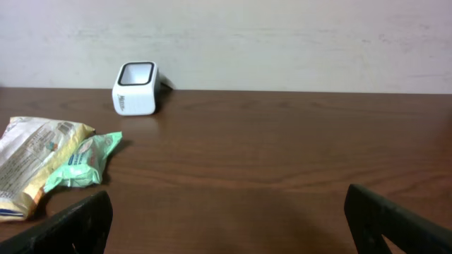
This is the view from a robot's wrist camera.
hey, could you tell me where the green packet is compared to the gripper's fingertips? i'd like x, y, z in cm, with the camera's axes being x right, y up, z forward. -> (-19.3, -2.8, 20.9)
With x right, y up, z forward as the camera axes, give the position of the white barcode scanner relative to the gripper's fingertips in cm. -> (-18.1, 12.1, 38.4)
